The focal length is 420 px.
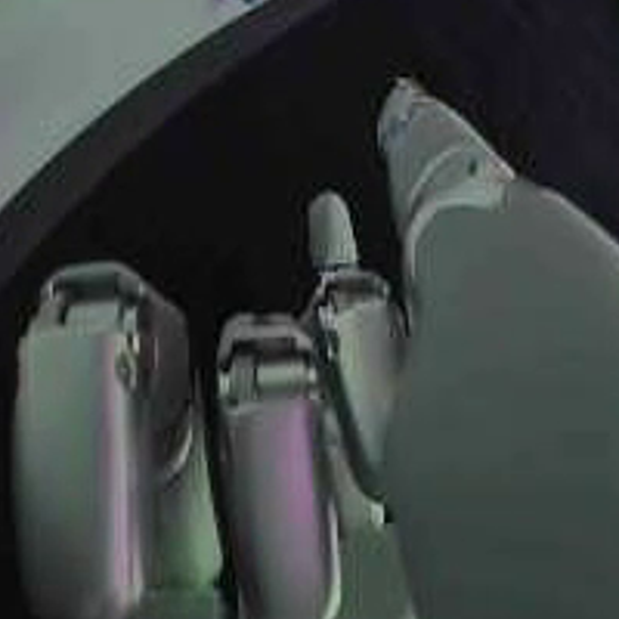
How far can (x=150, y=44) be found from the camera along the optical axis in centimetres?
21.3

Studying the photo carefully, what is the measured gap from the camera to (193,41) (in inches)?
9.69

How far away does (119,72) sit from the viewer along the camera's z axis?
0.21m

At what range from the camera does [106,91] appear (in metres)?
0.21

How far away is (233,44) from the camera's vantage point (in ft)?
1.03

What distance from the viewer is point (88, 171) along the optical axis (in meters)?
0.26
